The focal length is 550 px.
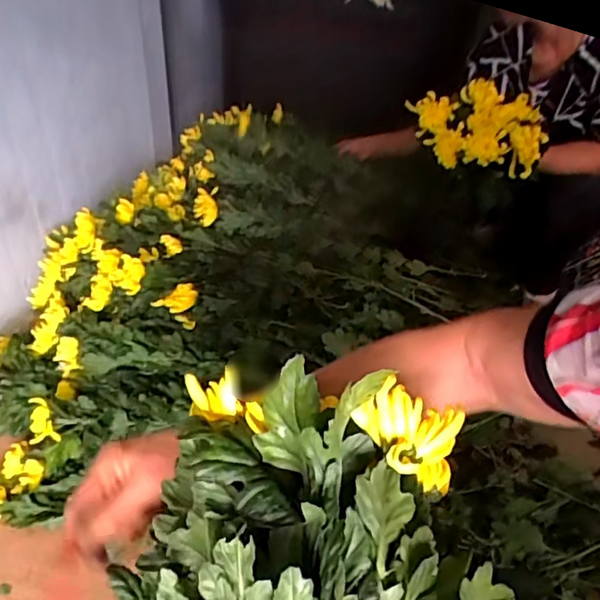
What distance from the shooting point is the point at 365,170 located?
55.49 inches

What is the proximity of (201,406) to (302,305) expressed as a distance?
663 millimetres

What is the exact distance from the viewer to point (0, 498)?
2.752 ft

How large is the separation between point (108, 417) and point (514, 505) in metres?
0.659

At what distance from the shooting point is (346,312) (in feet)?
3.386

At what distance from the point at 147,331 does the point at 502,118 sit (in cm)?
70.7

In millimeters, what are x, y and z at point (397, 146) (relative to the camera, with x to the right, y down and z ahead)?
(253, -402, 1428)

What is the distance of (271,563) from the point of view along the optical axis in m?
0.289

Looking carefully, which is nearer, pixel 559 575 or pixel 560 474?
pixel 559 575

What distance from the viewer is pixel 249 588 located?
10.24 inches

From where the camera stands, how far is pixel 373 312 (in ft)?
3.546

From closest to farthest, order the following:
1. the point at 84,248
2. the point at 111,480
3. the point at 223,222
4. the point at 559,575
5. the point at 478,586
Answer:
the point at 478,586 → the point at 111,480 → the point at 559,575 → the point at 84,248 → the point at 223,222

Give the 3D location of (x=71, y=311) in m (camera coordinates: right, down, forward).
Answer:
(-0.439, 0.023, 1.050)

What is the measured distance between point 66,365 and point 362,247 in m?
0.637

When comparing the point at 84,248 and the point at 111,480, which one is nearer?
the point at 111,480

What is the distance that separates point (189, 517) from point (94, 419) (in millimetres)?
622

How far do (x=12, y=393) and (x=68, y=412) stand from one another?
0.140 meters

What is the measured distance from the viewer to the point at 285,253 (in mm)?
1101

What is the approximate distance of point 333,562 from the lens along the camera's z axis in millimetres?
270

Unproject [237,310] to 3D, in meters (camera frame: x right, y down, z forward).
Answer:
(-0.108, 0.018, 0.950)

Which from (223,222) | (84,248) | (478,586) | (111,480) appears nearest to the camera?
(478,586)

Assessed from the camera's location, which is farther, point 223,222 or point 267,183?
point 267,183

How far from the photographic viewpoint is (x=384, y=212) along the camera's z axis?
1405 mm
